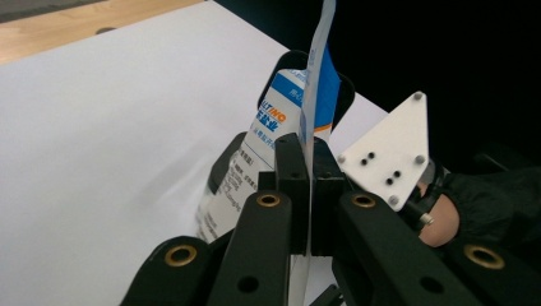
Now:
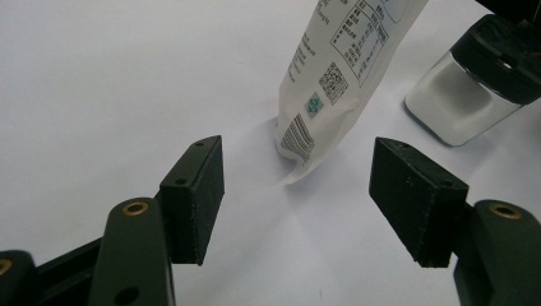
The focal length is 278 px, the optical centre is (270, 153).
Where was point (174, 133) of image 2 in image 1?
out of view
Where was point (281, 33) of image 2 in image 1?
[44, 169]
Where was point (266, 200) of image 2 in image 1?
out of view
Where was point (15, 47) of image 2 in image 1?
out of view
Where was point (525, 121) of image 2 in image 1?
hidden
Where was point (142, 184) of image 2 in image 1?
out of view
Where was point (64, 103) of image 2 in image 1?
out of view
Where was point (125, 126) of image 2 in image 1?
out of view
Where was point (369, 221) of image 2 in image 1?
out of view
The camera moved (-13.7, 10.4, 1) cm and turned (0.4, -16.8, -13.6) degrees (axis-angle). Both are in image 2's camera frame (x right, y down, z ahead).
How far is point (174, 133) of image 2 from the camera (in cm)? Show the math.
In image 1: out of view, so can't triangulate
Depth ≈ 19.3 cm
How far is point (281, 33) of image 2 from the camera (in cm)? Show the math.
In image 1: (44, 169)
Lens distortion: small
With the camera's turn undone = (44, 169) rotated by (-0.4, 16.8, 13.6) degrees = (157, 132)
Shift in x = 157 - 281 = -124 px
Pixels from centre = 157 - 270 = -113 px
Depth = (focal length × move right - pixels from centre × move ahead) / shift = (278 × (-13.7) - (-113) × 1) / (-124) = (-3808.6 - (-113)) / (-124) = -3695.6 / (-124) = 29.8 cm
